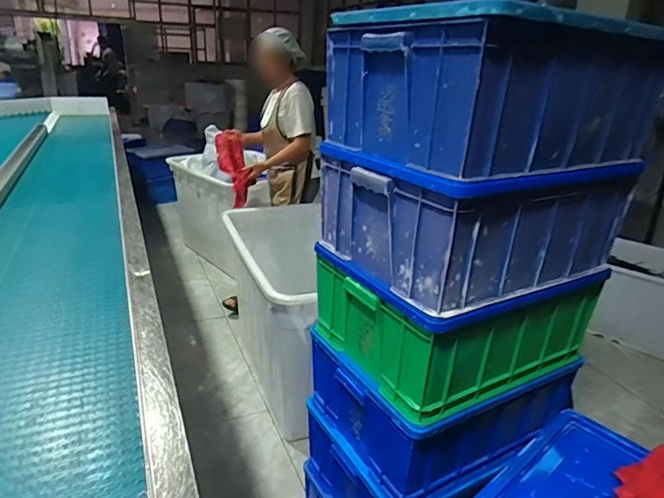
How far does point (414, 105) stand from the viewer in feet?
2.514

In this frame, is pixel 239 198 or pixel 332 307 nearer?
pixel 332 307

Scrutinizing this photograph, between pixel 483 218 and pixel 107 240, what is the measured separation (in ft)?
3.273

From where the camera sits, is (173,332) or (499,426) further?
(173,332)

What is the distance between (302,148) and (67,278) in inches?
57.46

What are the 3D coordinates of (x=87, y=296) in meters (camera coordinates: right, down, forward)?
(-0.553, 0.108, 1.011)

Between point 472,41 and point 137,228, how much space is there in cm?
101.3

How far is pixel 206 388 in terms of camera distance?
6.576 feet

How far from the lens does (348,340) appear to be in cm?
107.5

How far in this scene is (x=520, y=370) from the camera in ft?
3.389

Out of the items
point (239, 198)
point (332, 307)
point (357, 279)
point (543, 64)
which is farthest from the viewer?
point (239, 198)

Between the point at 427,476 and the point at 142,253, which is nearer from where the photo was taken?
the point at 427,476

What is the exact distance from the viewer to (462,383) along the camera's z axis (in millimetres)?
934

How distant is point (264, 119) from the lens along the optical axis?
7.868 feet

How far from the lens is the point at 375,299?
36.48 inches

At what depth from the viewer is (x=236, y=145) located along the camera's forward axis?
2428mm

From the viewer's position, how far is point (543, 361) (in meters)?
1.078

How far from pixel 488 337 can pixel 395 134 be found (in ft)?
1.422

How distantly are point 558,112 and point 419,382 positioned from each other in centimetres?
52.4

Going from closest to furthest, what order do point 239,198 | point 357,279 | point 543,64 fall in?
point 543,64 → point 357,279 → point 239,198

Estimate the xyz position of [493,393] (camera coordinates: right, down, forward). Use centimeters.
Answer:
(34.0, 30.7, 99.9)

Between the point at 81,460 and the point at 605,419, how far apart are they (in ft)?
6.979

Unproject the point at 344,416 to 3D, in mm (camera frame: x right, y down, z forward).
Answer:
(30, 420, 1162)
